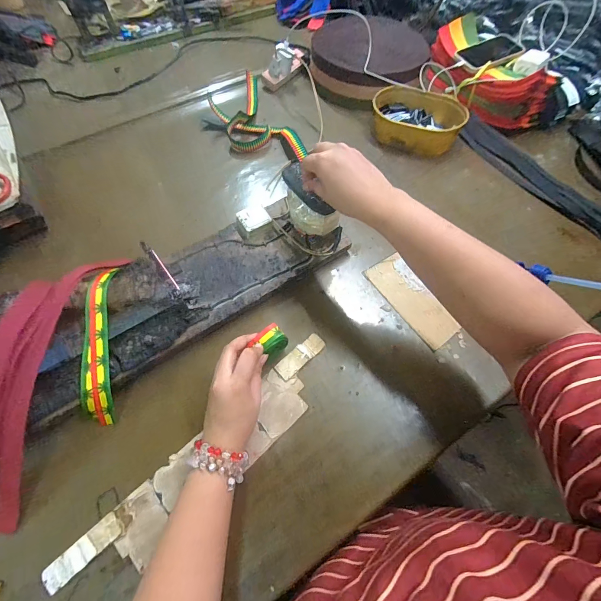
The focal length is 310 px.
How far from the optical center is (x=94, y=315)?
0.384 m

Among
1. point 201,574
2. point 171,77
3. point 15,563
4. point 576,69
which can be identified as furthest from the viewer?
point 171,77

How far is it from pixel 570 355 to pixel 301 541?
332 millimetres

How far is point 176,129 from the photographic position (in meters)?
0.663

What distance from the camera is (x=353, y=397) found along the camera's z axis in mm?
415

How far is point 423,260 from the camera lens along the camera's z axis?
1.052ft

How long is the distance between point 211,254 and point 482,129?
2.108 ft

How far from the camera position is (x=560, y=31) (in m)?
0.634

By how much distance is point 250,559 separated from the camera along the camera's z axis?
13.24 inches

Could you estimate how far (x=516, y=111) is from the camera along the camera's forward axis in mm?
632

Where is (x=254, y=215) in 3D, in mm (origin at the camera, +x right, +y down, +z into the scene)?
(-74, -137, 492)

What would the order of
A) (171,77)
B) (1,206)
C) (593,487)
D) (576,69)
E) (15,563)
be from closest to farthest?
(593,487), (15,563), (1,206), (576,69), (171,77)

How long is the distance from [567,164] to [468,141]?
0.242 metres

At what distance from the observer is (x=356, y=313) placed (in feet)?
1.551

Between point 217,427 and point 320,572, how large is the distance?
7.30 inches

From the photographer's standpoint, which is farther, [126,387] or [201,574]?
[126,387]

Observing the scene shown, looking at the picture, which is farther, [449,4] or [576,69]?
[449,4]

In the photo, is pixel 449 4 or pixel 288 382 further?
pixel 449 4

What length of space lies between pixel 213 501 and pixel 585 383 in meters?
0.346

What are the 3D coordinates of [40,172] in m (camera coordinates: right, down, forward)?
(-0.492, -0.241, 0.578)

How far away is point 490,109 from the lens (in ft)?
2.183

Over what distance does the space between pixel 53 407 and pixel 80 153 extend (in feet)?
1.702

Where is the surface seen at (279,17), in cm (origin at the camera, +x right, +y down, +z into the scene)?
(-5.8, -80.2, 86.6)
